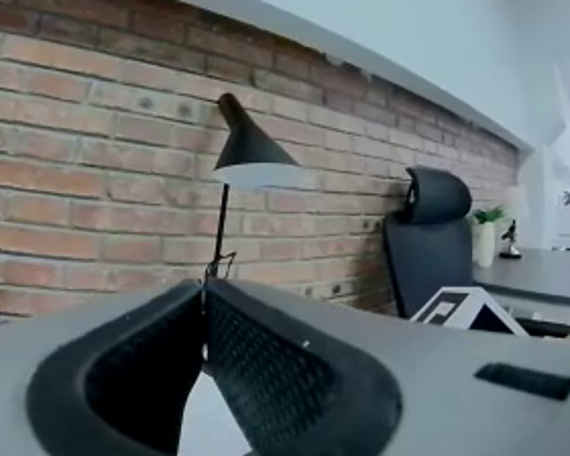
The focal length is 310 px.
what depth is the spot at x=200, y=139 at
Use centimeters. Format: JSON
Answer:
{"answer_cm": 62.8}
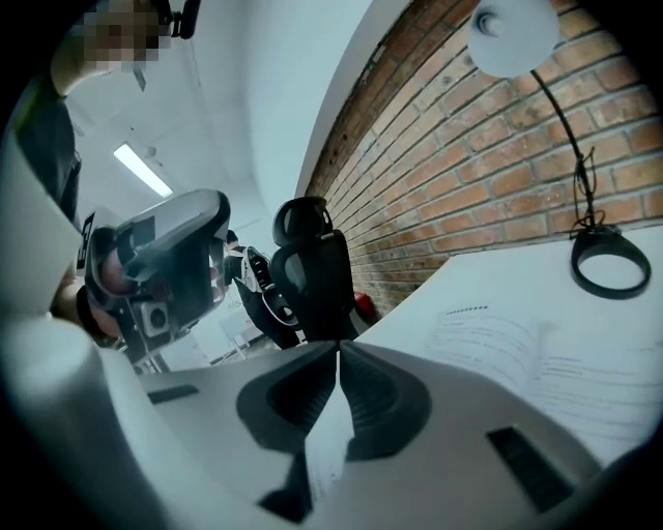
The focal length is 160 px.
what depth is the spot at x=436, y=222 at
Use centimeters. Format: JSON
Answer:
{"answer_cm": 45.3}
